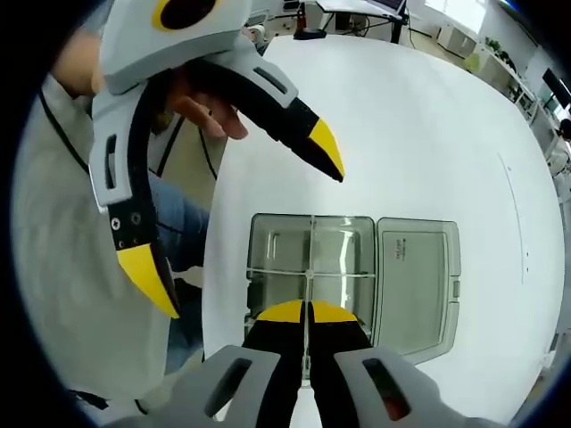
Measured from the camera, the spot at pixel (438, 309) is 0.157 m away.
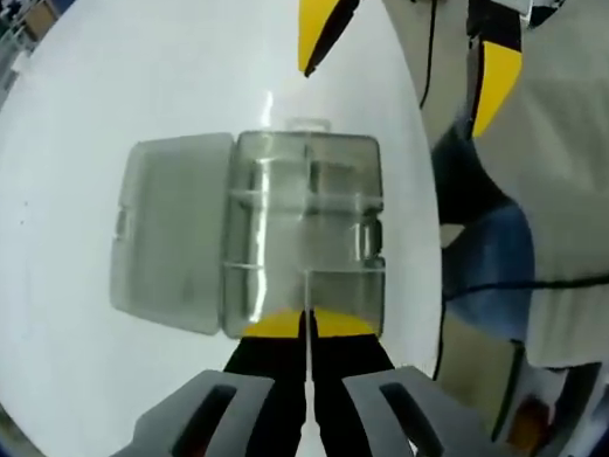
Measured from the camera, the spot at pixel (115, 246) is 0.182 m away.
